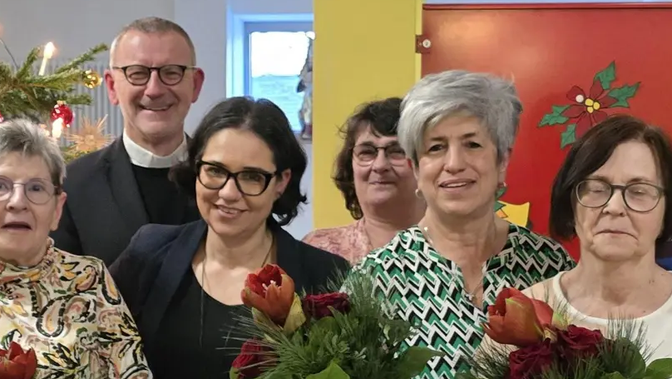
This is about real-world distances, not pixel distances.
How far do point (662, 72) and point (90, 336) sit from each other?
8.21ft

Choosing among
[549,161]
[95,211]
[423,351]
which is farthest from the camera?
[549,161]

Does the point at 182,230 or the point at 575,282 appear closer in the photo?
the point at 575,282

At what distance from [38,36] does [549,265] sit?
7620 millimetres

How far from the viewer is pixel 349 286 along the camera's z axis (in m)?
1.77

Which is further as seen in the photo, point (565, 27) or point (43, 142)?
point (565, 27)

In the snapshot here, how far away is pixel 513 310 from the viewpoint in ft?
5.07

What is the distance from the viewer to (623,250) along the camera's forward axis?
5.68 ft

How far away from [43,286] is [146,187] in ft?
2.81

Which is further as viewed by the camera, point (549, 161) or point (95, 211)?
point (549, 161)

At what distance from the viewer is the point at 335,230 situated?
2.78 m

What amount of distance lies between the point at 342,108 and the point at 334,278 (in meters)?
2.03

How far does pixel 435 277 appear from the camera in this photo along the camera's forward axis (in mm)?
1922

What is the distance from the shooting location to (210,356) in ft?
6.71

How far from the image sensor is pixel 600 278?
1.78 metres

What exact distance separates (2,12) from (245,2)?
2.24 meters

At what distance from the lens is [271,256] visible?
2161 millimetres

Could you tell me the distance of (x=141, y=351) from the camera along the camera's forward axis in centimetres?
199

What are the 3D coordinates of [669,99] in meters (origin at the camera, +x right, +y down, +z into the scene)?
(1.19, -0.32, 3.67)

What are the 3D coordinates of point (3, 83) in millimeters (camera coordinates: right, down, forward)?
(-1049, -334, 3103)

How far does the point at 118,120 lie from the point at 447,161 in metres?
7.28

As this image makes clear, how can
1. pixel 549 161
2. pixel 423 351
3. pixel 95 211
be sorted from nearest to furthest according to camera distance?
pixel 423 351 < pixel 95 211 < pixel 549 161

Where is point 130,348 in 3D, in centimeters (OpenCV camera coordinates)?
(-41, 32, 197)
